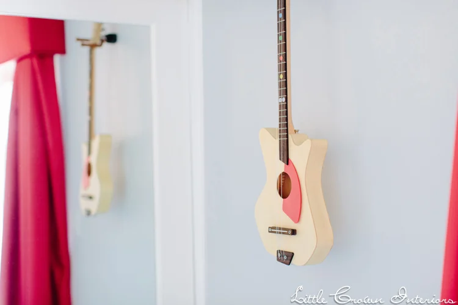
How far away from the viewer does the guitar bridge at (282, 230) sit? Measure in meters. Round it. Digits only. 1.7
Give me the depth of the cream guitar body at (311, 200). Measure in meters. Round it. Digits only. 1.6
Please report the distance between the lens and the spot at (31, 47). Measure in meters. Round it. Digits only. 1.9
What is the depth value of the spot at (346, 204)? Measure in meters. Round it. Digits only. 1.7
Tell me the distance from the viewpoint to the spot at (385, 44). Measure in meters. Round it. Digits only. 1.6
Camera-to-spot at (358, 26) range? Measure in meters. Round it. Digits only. 1.7
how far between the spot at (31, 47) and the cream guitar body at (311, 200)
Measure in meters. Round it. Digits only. 0.8
